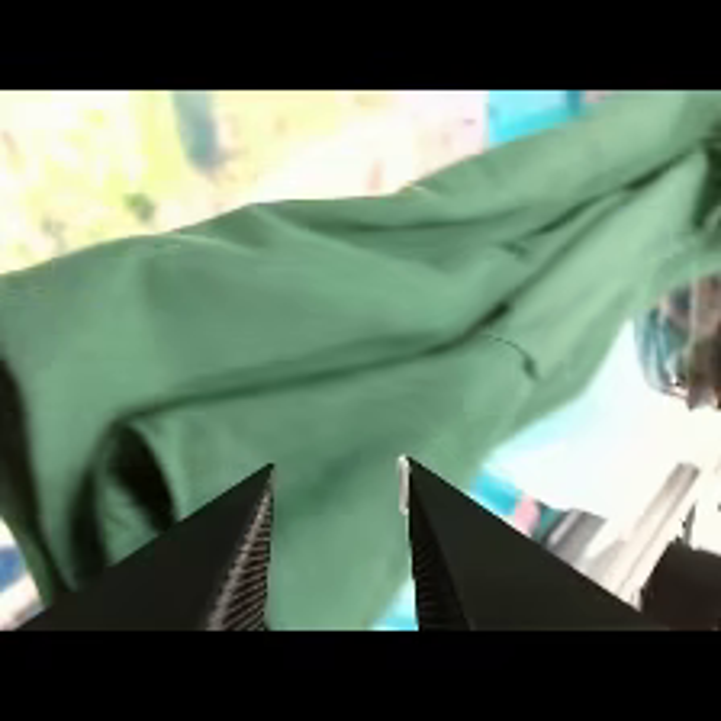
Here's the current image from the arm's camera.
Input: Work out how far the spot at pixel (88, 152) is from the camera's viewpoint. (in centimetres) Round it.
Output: 21 centimetres
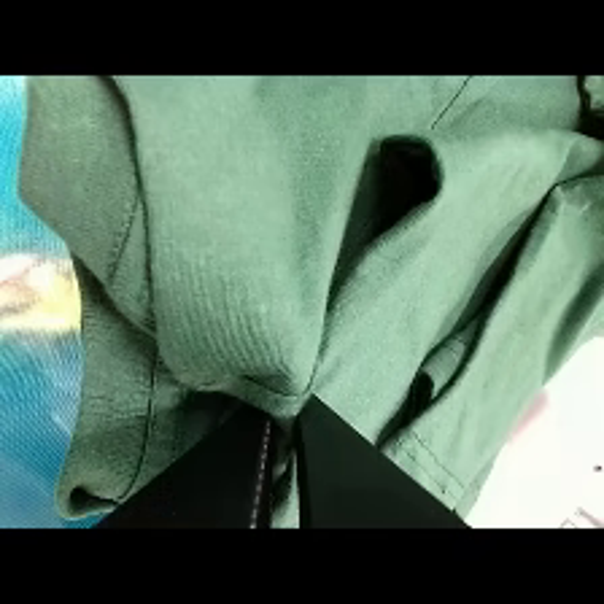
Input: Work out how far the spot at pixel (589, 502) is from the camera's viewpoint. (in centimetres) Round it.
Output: 47 centimetres
